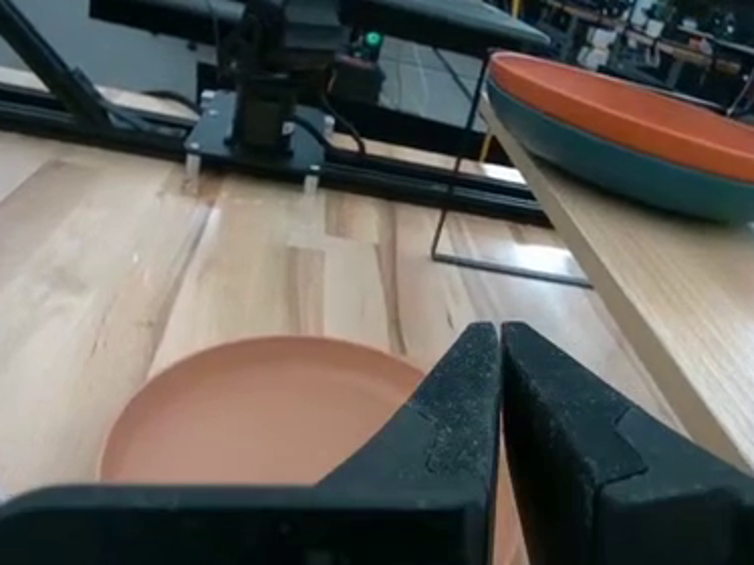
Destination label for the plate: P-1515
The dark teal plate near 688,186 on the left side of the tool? No
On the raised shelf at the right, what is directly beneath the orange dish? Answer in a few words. A dark teal dish
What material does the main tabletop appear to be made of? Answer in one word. Wood
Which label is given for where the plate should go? The plate should go to P-1515.
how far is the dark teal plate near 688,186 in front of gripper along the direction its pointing About 212mm
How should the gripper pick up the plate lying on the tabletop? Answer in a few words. Grip it gently by the rim
